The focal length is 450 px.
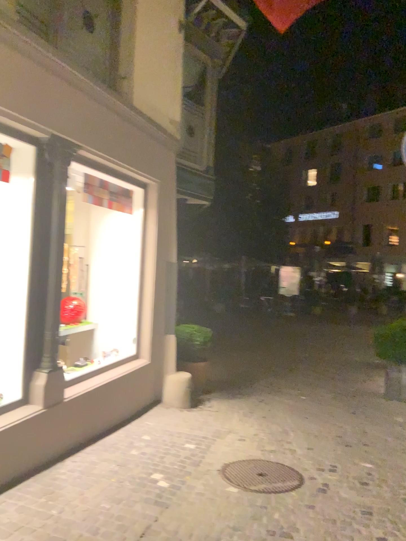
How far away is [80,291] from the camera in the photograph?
161 inches

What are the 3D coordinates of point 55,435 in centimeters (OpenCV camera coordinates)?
(-123, 143, 378)

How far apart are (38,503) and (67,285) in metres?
1.68

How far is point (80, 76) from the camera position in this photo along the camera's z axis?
3.84 meters

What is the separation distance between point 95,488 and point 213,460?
1.18 m

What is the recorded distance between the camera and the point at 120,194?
497 centimetres

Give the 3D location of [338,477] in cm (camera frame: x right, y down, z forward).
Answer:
(119, 186, 392)

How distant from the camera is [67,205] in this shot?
12.9 ft

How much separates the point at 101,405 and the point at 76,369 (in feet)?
1.54

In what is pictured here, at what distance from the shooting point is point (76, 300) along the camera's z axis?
401cm

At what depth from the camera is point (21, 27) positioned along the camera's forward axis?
3.23 m

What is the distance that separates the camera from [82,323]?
4.11 m

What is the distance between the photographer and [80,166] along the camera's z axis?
13.5 ft

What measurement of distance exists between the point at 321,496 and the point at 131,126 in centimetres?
386

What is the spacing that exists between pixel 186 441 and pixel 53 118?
332cm

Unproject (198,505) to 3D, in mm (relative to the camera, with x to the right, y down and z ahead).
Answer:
(-25, 1772, 3316)

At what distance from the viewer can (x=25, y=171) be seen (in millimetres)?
3844
